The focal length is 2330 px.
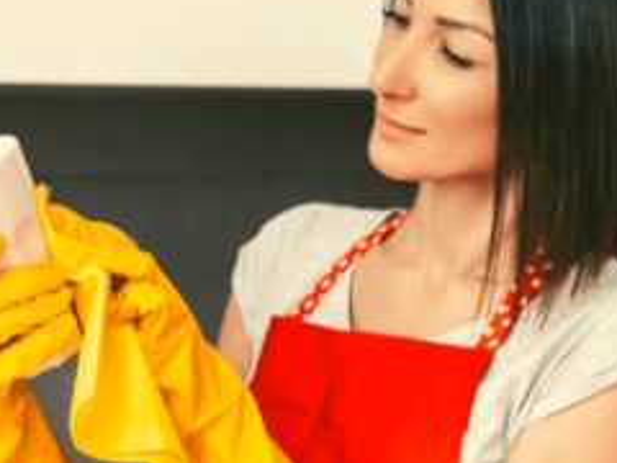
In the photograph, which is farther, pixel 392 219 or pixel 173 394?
pixel 392 219

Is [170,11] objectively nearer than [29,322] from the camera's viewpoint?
No

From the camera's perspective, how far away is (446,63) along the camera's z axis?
1.53 m

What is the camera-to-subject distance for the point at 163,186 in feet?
7.17

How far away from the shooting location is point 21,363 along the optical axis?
133 cm

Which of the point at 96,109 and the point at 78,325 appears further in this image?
the point at 96,109

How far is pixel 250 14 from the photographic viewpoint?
185 cm

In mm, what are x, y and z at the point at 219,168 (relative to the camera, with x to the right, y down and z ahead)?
(-85, -60, 2228)

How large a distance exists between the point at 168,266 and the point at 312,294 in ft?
1.59

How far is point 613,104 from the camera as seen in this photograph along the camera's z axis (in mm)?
1522

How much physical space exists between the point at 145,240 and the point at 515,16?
734 mm

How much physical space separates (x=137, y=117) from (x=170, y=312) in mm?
816

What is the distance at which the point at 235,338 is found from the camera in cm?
178

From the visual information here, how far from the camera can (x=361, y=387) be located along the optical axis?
1.63m

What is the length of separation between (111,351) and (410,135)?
0.30 meters

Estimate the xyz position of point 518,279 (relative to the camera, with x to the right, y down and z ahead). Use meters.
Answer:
(0.14, 0.03, 1.59)

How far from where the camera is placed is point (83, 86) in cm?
177

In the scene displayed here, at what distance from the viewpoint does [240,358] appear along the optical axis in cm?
176

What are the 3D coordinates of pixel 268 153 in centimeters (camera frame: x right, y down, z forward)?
(-4, -8, 227)

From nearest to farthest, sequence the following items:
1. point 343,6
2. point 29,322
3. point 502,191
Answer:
1. point 29,322
2. point 502,191
3. point 343,6

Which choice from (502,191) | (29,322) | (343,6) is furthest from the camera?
(343,6)

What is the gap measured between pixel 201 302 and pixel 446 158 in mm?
707

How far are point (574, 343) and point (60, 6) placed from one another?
477 millimetres
